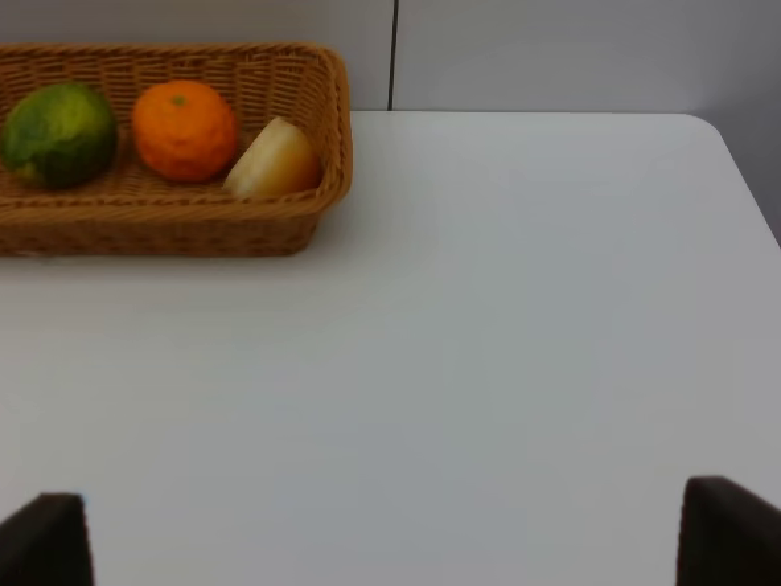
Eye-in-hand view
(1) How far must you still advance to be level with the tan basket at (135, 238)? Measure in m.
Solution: About 0.400 metres, forward only.
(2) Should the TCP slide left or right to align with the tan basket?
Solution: Hmm, left.
